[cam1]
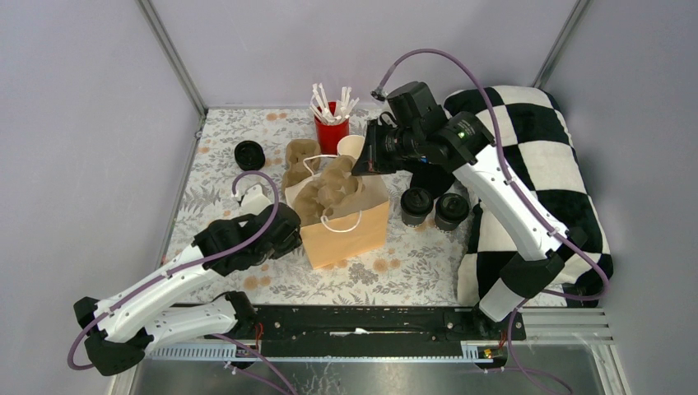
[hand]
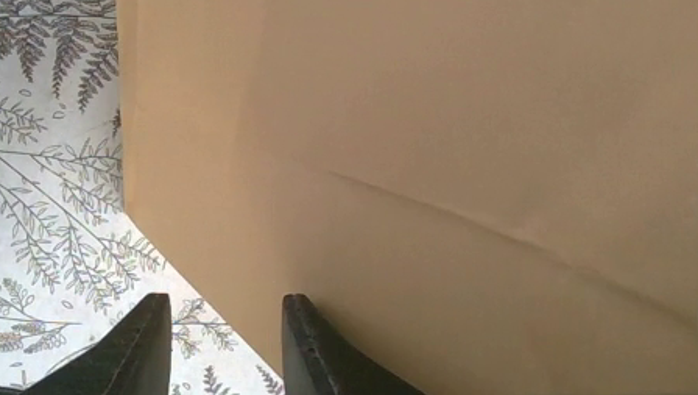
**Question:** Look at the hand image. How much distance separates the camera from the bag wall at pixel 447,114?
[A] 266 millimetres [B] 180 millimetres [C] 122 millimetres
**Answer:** C

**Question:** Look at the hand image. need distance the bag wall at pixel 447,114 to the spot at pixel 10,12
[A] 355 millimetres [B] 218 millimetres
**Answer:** B

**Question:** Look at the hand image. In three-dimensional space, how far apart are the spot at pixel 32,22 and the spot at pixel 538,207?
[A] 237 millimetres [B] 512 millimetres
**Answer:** A

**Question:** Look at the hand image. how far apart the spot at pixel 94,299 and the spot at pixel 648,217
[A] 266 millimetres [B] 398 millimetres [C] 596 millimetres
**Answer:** A

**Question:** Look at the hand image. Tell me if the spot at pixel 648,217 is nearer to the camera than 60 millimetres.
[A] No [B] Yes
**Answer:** A

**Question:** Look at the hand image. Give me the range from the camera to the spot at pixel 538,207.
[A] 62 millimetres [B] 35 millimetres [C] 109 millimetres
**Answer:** C

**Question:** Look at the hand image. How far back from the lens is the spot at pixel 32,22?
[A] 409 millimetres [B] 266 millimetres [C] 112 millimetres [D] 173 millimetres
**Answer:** B

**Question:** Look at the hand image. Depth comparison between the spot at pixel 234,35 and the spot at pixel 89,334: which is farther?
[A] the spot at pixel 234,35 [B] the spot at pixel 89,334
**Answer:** B

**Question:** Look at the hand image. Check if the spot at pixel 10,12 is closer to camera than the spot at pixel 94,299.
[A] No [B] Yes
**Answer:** B

